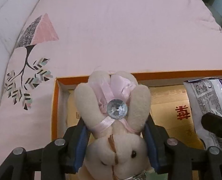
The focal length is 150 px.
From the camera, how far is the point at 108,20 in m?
0.26

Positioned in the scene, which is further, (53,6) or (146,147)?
(53,6)

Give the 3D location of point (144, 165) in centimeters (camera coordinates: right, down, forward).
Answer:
(2.2, 5.3, 8.8)

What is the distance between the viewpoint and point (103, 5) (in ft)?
0.92

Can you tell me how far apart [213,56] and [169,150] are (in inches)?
10.36

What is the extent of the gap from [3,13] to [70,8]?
0.486ft

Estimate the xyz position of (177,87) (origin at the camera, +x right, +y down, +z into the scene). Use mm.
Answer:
(93, -1, 191)

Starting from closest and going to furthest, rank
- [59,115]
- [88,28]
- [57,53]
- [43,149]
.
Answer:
1. [43,149]
2. [59,115]
3. [57,53]
4. [88,28]

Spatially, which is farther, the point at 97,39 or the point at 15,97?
the point at 97,39

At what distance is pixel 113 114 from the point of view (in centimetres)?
10.3

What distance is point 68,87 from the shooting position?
0.17 m

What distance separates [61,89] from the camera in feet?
0.54

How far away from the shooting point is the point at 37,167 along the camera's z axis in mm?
66

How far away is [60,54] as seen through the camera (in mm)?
211

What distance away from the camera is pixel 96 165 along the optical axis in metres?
0.09

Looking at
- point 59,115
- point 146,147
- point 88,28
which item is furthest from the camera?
point 88,28

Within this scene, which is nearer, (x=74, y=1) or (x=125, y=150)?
(x=125, y=150)

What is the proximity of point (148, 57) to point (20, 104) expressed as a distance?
202 millimetres

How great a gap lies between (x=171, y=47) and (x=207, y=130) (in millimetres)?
163

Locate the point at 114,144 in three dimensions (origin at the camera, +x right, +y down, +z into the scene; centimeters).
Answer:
(0.2, 3.4, 8.6)

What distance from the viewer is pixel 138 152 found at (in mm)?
88

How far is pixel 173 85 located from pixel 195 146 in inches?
3.59

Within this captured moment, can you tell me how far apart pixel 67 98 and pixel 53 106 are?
3.4 centimetres
